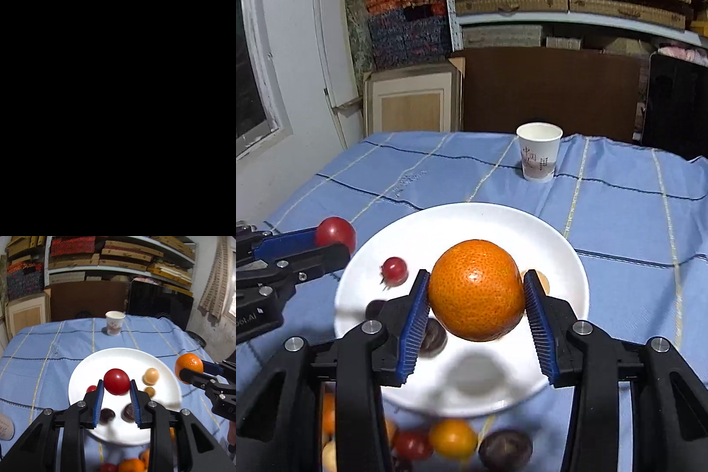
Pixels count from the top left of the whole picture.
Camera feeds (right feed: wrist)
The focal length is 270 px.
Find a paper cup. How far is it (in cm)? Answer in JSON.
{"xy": [539, 150], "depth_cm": 39.6}
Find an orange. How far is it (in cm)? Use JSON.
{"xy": [474, 289], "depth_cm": 10.4}
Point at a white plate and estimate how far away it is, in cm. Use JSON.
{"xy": [565, 261], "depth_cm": 27.0}
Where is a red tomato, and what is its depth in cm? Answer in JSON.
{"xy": [336, 232], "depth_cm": 15.9}
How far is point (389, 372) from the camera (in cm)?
6.2
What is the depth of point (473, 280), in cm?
10.5
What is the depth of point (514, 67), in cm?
110.9
